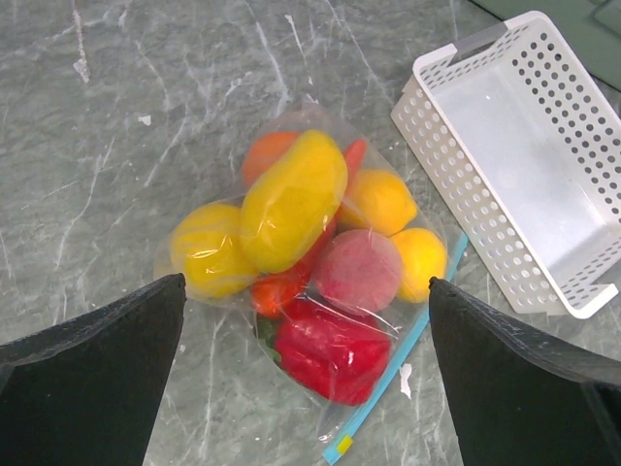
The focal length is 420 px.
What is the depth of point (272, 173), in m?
0.315
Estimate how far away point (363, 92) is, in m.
0.486
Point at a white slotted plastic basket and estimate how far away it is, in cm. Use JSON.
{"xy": [568, 213], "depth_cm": 51.7}
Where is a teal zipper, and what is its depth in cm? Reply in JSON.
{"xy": [345, 441], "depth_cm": 34.4}
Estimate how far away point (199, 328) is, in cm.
37.4
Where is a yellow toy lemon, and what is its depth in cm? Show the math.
Pixel: (419, 247)
Endpoints: (416, 228), (425, 299)
Span in pixels = √((425 − 416)² + (299 − 228)²) = 72 px
True span ≈ 6.5 cm
Distance = focal length × true span / span in pixels = 420 × 6.5 / 72 = 37.9 cm
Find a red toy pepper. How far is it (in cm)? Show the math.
Pixel: (334, 349)
Endpoints: (277, 333), (385, 369)
Span in pixels = √((385 − 277)² + (369 − 333)²) = 114 px
True span ≈ 9.1 cm
Distance = focal length × true span / span in pixels = 420 × 9.1 / 114 = 33.5 cm
